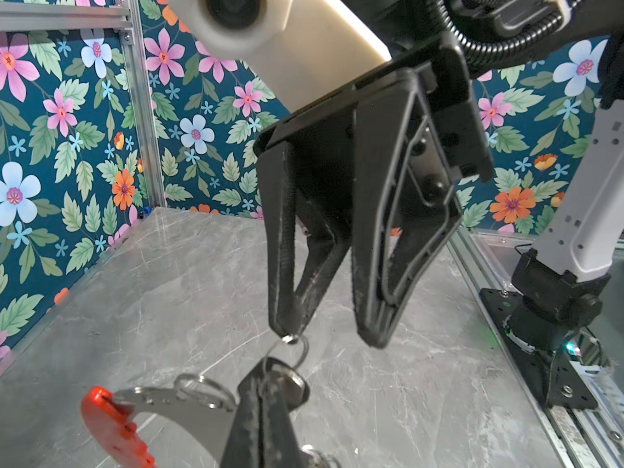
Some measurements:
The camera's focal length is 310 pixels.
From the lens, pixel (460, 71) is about 5 in away.
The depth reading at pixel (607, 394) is 19 in.
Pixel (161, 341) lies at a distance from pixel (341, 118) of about 17 in.
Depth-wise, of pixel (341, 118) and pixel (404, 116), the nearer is pixel (404, 116).
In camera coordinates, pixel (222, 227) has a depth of 28 in.
